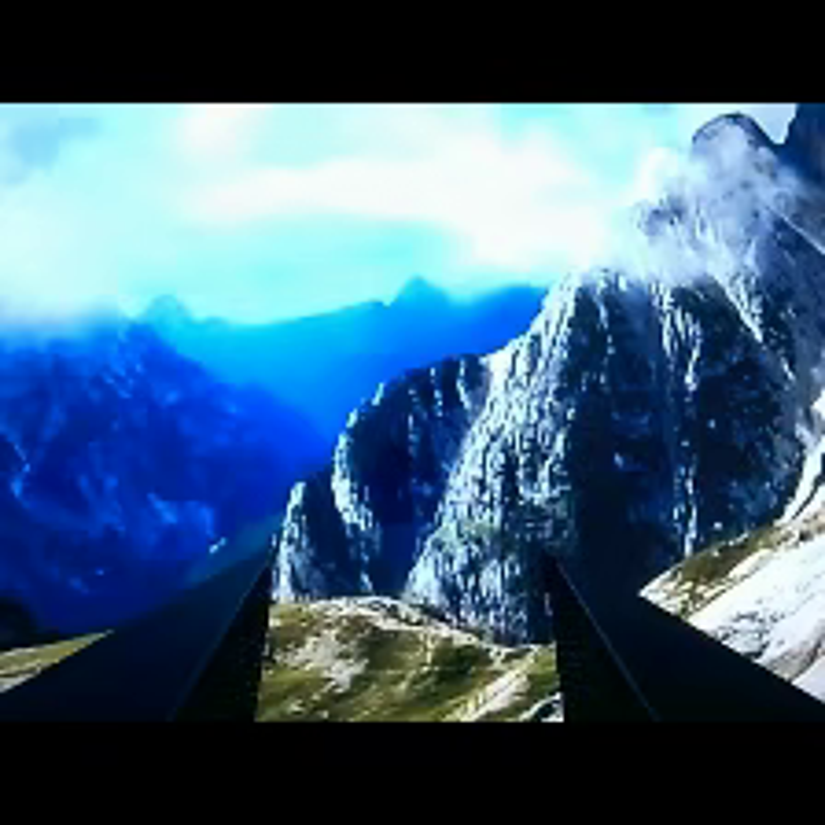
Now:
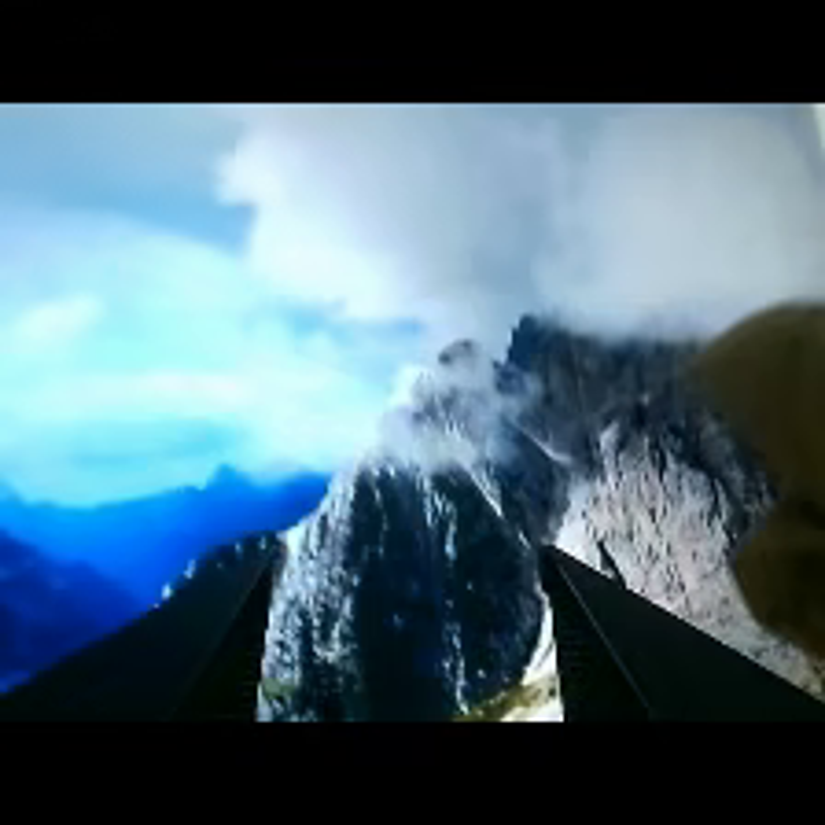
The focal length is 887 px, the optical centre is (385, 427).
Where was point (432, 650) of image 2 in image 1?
[659, 495]
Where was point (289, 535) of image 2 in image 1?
[493, 359]
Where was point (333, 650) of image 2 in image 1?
[540, 490]
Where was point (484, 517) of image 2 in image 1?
[737, 341]
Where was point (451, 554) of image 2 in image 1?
[691, 385]
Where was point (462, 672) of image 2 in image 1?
[694, 522]
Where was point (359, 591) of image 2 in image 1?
[574, 425]
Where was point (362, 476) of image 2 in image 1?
[585, 290]
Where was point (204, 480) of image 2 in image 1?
[393, 296]
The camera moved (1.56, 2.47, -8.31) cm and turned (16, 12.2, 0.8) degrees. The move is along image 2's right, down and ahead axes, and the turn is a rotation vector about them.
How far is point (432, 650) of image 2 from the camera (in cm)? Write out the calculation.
Match in image 1: (659, 495)
Lens distortion: small
With the camera's turn undone = (659, 495) rotated by (-16, -12.2, -0.8) degrees = (474, 746)
Parallax in y = 746 − 650 = 96 px
Pixels from centre = 746 − 427 = 319 px
Depth = (focal length × move down − pixels from centre × move ahead) ÷ parallax = (887 × 2.47 − 319 × (-8.31)) ÷ 96 = (2190.89 − (-2650.89)) ÷ 96 = 4841.78 ÷ 96 = 50.4 cm
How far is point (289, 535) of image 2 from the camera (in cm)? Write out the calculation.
Match in image 1: (493, 359)
Lens distortion: small
With the camera's turn undone = (493, 359) rotated by (-16, -12.2, -0.8) degrees = (303, 610)
Parallax in y = 610 − 535 = 75 px
Pixels from centre = 610 − 427 = 183 px
Depth = (focal length × move down − pixels from centre × move ahead) ÷ parallax = (887 × 2.47 − 183 × (-8.31)) ÷ 75 = (2190.89 − (-1520.73)) ÷ 75 = 3711.62 ÷ 75 = 49.5 cm
